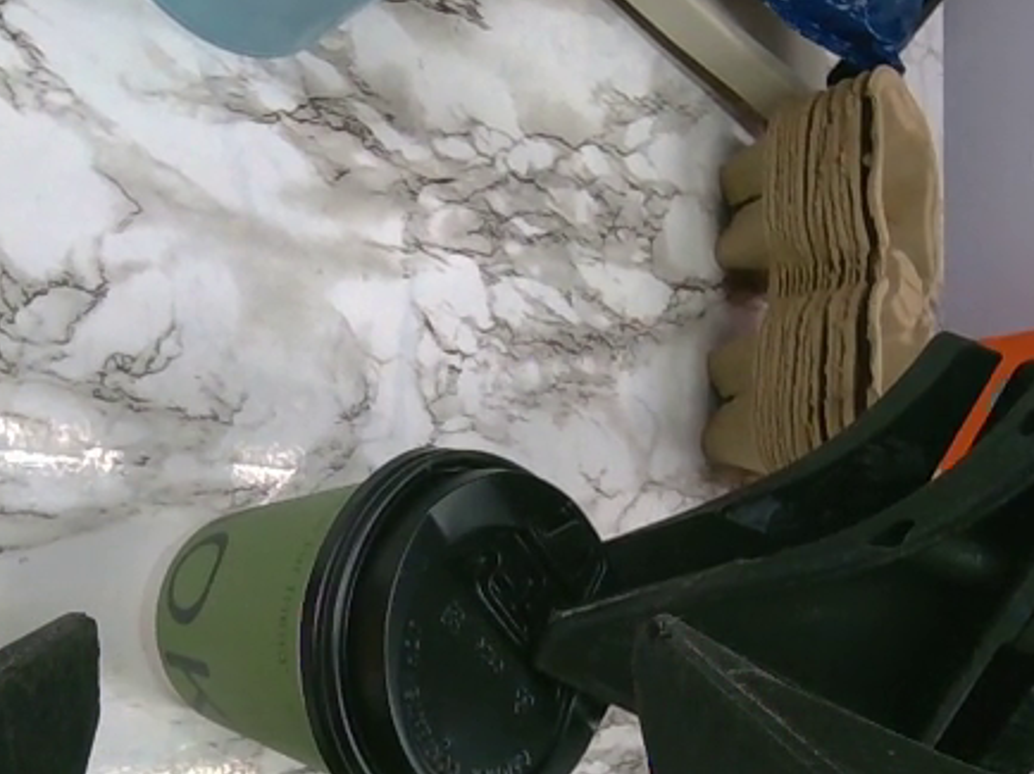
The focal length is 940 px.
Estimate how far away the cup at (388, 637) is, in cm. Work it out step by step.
Actual span ≈ 7.8 cm
Opposite edges: (313, 765), (495, 458)
Span in pixels = √((495 − 313)² + (765 − 458)²) = 357 px
Depth = focal length × actual span ÷ span in pixels = 940 × 7.8 ÷ 357 = 20.5 cm
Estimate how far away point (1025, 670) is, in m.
0.18
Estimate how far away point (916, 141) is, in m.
0.49
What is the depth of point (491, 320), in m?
0.39
